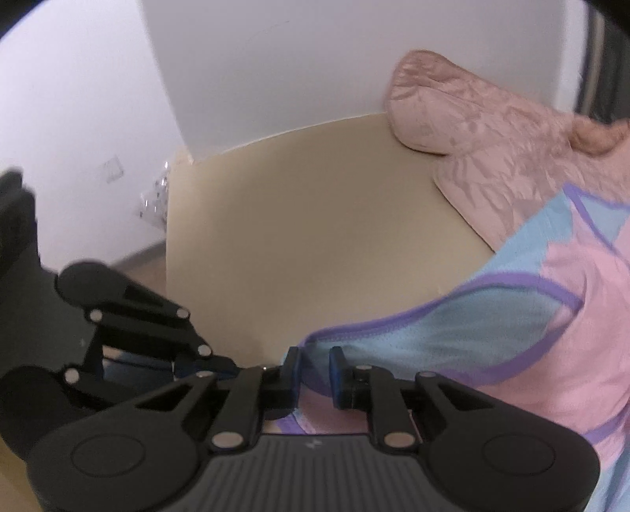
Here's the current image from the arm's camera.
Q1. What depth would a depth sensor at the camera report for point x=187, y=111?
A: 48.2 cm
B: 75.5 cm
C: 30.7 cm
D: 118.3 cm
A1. C

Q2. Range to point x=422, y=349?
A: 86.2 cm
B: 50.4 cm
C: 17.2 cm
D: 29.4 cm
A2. C

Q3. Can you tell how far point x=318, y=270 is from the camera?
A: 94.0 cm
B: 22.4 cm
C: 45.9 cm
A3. B

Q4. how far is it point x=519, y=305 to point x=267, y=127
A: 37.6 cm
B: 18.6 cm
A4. A

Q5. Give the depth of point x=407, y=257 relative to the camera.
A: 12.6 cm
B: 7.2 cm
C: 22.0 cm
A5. C

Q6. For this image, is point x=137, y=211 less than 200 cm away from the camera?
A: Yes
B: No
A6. A

